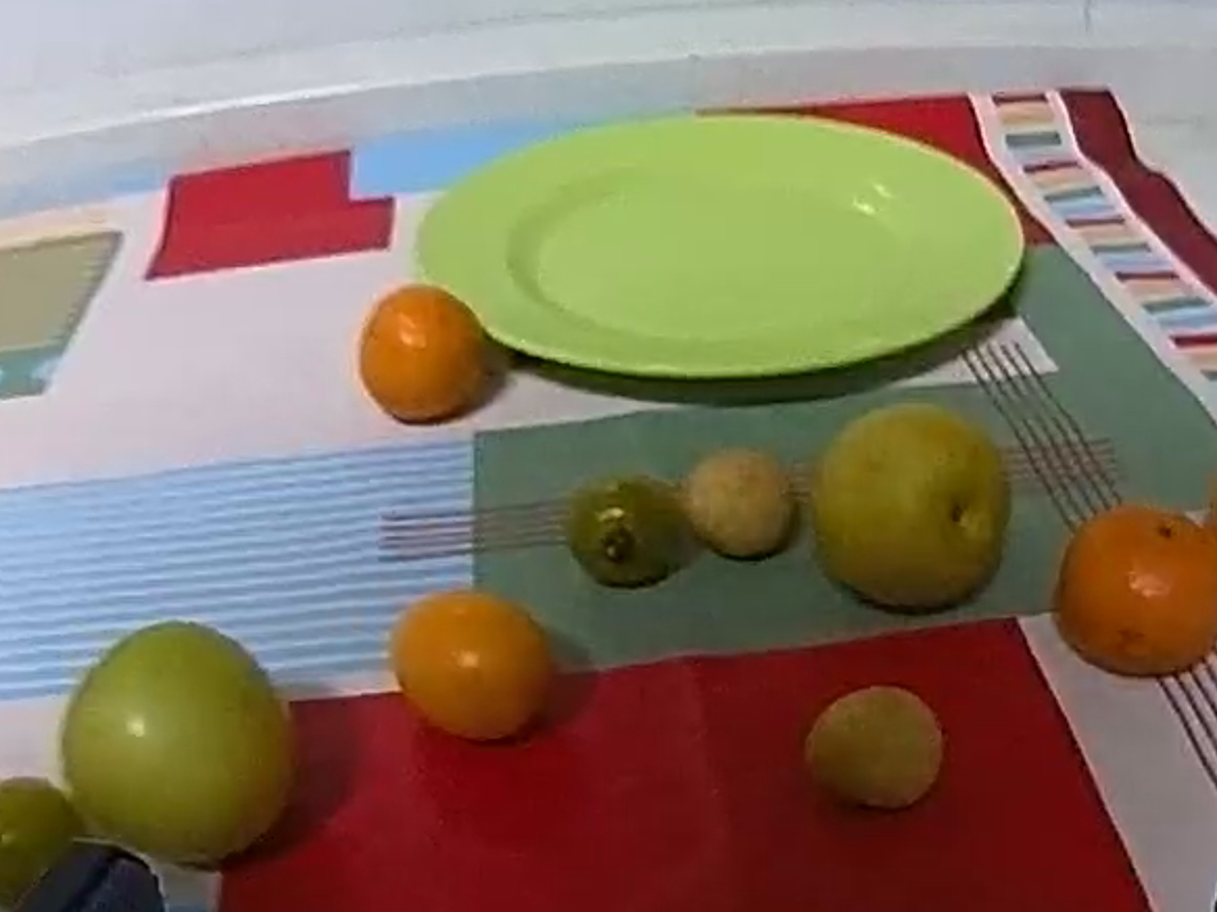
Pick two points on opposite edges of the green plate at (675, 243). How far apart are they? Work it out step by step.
Physical size: about 21.8 cm
Edge pixels: (418, 247), (1021, 247)
Size in the image = 1021 - 418 = 603 px
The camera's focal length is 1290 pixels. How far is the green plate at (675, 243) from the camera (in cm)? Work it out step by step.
Distance from the camera = focal length * physical size / size in the image = 1290 * 21.8 / 603 = 46.6 cm
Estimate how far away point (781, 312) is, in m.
0.437
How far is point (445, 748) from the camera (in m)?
0.283
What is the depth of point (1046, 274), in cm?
46.8
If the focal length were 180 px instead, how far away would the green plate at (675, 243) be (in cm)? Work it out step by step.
Distance from the camera = focal length * physical size / size in the image = 180 * 21.8 / 603 = 6.5 cm
